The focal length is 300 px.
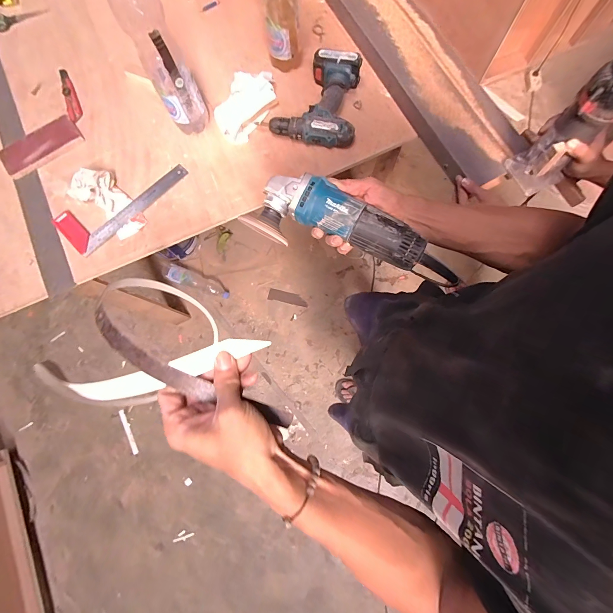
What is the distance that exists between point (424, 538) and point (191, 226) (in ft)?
2.255

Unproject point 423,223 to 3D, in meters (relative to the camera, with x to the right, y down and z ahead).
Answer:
(0.175, -0.125, 0.453)

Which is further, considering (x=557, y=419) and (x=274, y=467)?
(x=274, y=467)

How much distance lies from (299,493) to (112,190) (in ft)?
2.513

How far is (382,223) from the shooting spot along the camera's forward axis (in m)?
0.413

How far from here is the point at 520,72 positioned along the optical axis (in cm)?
177.7

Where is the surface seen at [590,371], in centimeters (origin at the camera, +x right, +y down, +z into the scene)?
(16.9, 3.8, 18.0)

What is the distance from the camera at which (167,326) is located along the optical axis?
4.907ft

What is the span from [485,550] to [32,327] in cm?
207.4

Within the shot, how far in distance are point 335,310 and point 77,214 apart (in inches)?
42.46

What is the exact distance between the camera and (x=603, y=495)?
0.497 feet

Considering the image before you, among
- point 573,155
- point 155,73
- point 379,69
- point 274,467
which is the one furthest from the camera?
point 379,69

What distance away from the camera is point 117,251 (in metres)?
0.683

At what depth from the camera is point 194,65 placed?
80.0 cm

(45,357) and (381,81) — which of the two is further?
(45,357)

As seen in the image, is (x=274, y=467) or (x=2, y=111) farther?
(x=2, y=111)

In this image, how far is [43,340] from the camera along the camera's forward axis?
1552 mm

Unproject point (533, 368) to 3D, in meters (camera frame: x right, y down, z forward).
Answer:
(0.162, 0.044, 0.216)

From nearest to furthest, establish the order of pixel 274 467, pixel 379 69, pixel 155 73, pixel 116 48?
pixel 274 467, pixel 155 73, pixel 379 69, pixel 116 48

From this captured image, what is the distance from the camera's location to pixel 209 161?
0.733m

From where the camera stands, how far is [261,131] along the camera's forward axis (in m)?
0.741

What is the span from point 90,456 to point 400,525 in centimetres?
155.5

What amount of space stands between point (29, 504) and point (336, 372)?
1.534 m
